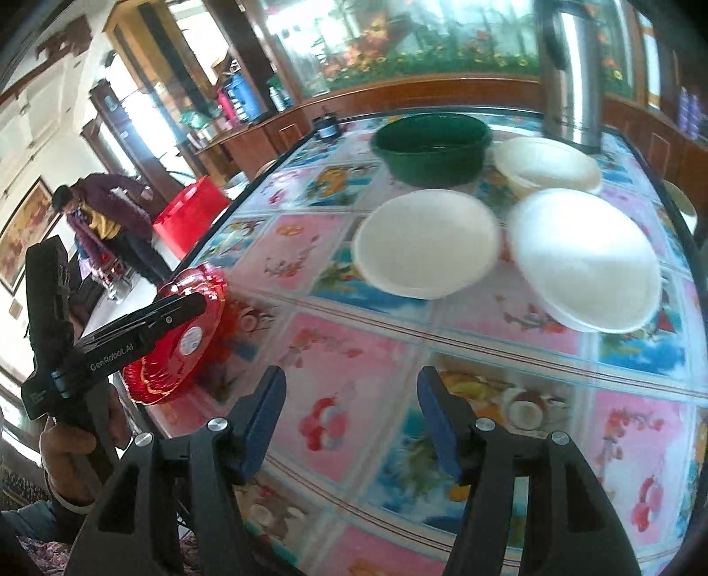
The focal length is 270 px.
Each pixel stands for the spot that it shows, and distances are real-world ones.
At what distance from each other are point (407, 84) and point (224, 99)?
4.475ft

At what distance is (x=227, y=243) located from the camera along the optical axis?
434 mm

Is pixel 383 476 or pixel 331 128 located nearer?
pixel 383 476

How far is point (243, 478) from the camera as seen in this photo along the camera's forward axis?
6.2 cm

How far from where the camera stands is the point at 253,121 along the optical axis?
128.6 cm

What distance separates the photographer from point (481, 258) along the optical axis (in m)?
0.197

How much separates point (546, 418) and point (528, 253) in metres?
0.130

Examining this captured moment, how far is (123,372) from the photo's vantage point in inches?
10.16

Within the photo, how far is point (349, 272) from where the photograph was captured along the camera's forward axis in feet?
0.959

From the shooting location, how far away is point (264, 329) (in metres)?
0.284

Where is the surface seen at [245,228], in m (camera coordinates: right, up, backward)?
(-0.186, 0.124, -0.440)

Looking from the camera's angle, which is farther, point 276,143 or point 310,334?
point 276,143

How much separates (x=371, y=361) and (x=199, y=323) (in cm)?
24.4

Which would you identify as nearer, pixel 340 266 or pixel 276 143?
pixel 340 266

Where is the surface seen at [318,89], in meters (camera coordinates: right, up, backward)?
(-0.180, 1.141, -1.155)

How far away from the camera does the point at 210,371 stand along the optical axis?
274mm

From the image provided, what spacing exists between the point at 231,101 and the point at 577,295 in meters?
2.103
